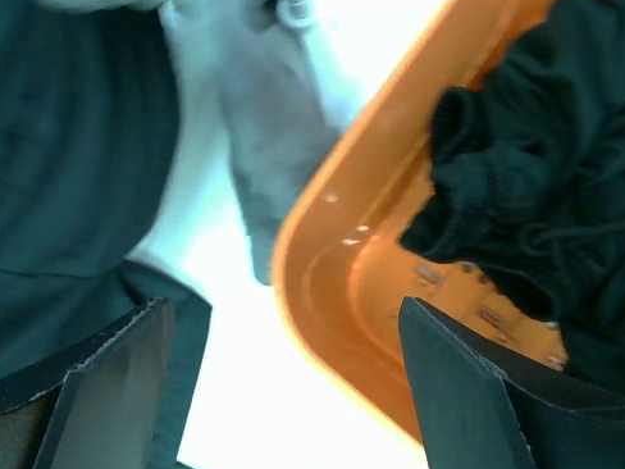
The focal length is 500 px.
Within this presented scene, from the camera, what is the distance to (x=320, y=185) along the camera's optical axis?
0.334 m

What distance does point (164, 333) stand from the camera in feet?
0.463

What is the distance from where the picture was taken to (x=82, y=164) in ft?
1.158

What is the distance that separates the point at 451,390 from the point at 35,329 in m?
0.361

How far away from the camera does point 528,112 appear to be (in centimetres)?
36.8

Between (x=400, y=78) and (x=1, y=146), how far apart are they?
0.257 meters

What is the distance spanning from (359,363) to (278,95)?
27.1 centimetres

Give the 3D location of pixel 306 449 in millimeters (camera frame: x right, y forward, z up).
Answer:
(-6, 469, -202)

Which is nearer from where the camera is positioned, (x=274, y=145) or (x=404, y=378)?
(x=404, y=378)

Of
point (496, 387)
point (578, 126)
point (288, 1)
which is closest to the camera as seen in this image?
point (496, 387)

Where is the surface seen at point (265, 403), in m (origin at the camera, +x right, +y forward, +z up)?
(-0.046, 0.488, -0.165)

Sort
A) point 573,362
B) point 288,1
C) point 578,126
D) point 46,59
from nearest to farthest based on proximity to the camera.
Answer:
point 46,59 → point 578,126 → point 573,362 → point 288,1

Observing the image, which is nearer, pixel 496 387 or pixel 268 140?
pixel 496 387

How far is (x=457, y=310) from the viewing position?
436 millimetres

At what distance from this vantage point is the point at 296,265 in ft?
1.151

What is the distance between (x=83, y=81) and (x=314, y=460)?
1.238ft

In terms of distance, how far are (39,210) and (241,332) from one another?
23.9 cm

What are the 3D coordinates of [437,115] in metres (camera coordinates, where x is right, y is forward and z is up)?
(0.098, 0.402, 0.094)

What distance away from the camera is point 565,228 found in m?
0.348

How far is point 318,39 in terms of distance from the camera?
1.760 ft

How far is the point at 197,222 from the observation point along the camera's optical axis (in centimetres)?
54.7

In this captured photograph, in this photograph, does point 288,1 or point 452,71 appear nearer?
point 452,71

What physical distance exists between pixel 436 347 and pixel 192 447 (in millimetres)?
459
